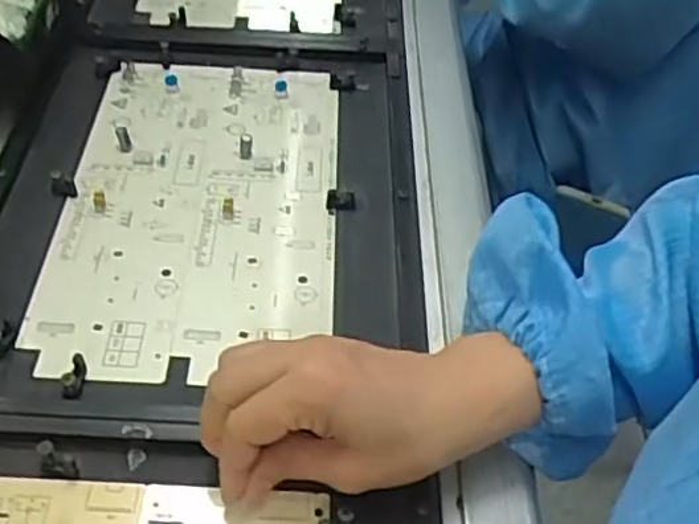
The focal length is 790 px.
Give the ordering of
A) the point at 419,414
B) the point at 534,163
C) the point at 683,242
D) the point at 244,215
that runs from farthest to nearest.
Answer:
the point at 534,163, the point at 244,215, the point at 683,242, the point at 419,414

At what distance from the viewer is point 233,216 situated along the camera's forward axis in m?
0.499

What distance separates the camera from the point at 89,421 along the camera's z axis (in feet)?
1.267

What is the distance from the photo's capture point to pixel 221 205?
500mm

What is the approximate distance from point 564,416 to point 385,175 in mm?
223

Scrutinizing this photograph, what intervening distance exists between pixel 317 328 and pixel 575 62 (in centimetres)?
36.9

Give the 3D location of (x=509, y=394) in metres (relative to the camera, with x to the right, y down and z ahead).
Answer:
(0.071, 0.060, 0.358)

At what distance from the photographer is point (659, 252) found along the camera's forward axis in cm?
38.9

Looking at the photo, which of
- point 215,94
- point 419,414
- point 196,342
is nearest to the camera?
point 419,414

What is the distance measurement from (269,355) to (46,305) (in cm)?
15.3

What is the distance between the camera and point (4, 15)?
504 mm

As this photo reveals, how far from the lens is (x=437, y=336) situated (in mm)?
445

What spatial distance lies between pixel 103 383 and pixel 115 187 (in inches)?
5.75

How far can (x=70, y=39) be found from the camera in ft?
1.826

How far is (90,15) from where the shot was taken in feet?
1.999

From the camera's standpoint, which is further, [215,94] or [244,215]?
[215,94]

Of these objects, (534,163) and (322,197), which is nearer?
(322,197)

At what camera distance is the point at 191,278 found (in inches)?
18.24

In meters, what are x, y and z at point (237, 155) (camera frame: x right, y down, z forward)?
(-0.076, -0.072, 0.534)

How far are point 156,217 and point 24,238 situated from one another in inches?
3.12

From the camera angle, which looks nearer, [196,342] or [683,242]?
[683,242]

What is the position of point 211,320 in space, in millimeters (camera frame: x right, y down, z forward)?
(-78, 33, 442)

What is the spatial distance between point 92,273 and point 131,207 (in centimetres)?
5.5
